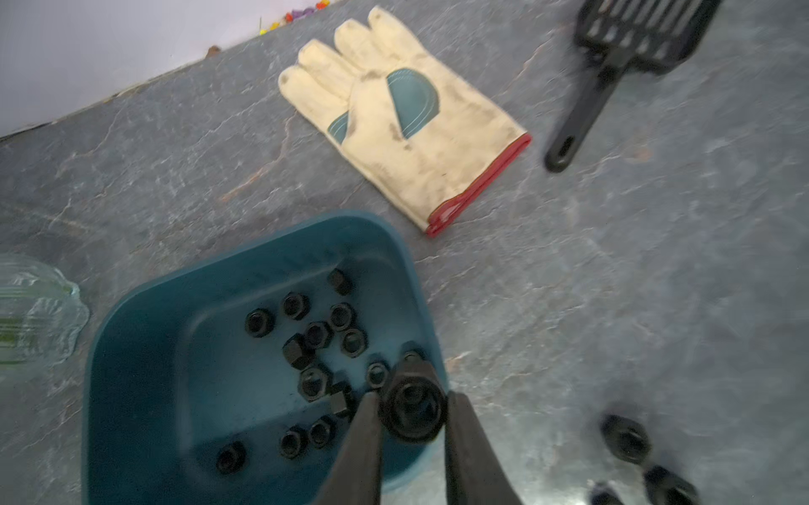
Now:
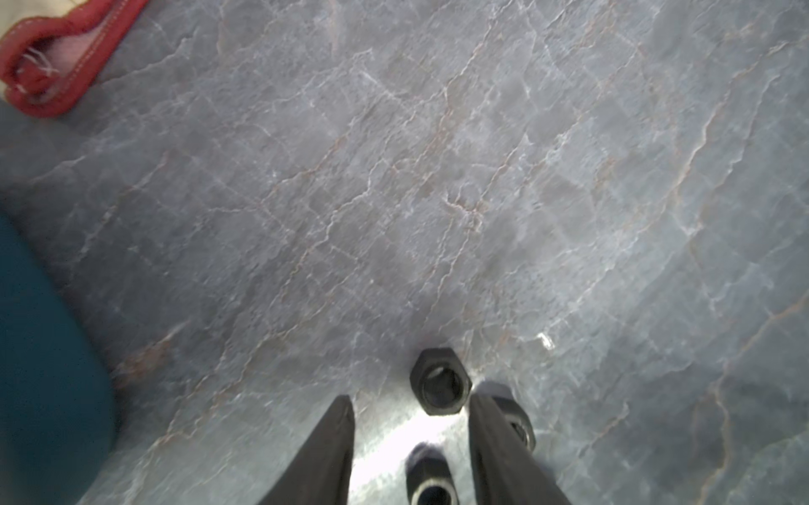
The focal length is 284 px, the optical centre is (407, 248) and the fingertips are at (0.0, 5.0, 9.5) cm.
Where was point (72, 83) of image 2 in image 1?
[442, 224]
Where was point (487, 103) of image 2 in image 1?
[668, 269]
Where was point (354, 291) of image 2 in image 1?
[568, 362]
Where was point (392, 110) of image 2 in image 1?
[604, 262]
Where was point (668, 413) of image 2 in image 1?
out of view
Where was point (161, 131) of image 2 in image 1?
[475, 250]
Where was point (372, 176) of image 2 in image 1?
[587, 296]
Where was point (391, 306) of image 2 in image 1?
[591, 379]
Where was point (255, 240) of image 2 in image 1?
[514, 317]
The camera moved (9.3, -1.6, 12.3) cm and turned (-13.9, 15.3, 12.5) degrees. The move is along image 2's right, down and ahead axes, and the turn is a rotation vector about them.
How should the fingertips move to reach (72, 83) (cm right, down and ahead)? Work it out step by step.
Same point in image 1: (442, 224)
Lens distortion: small
With the camera's turn undone = (442, 224) rotated by (13.9, -15.3, -12.5) degrees = (351, 152)
Shift in x = 351 − 72 = 279 px
Pixels from centre = 351 − 407 = -56 px
Depth = (focal length × move right − pixels from centre × move ahead) / shift = (284 × 9.3 − (-56) × 12.3) / 279 = (2641.2 − (-688.8)) / 279 = 3330 / 279 = 11.9 cm
Right of the camera ≈ -14.1 cm
Down from the camera ≈ -6.5 cm
From the fingertips = (right, down, depth) − fingertips = (-14.1, -6.5, 11.9) − (0.0, 5.0, 9.5) = (-14.1, -11.5, 2.4) cm
Would closing now pinch that exact spot? no
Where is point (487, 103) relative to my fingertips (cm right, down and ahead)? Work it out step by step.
Same point in image 1: (668, 269)
Lens distortion: small
With the camera's turn undone = (668, 269) rotated by (13.9, -15.3, -12.5) degrees = (551, 160)
Shift in x = 551 − 487 = 64 px
Pixels from centre = 551 − 407 = 144 px
Depth = (focal length × move right − pixels from centre × move ahead) / shift = (284 × 9.3 − 144 × 12.3) / 64 = (2641.2 − 1771.2) / 64 = 870 / 64 = 13.6 cm
Right of the camera ≈ 3.8 cm
Down from the camera ≈ -6.5 cm
From the fingertips = (right, down, depth) − fingertips = (3.8, -6.5, 13.6) − (0.0, 5.0, 9.5) = (3.8, -11.5, 4.1) cm
Would closing now pinch that exact spot? no
